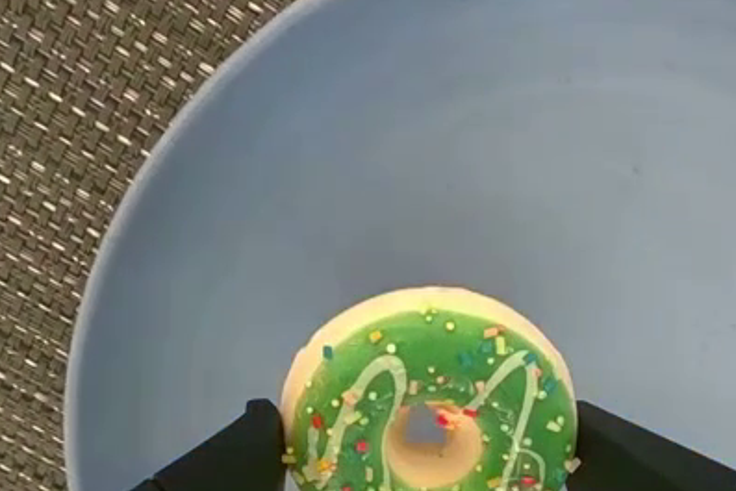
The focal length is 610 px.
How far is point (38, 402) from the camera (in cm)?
13.8
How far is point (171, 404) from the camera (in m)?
0.122
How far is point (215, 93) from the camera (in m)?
0.091
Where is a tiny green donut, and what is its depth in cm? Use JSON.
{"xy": [429, 347], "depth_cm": 8.6}
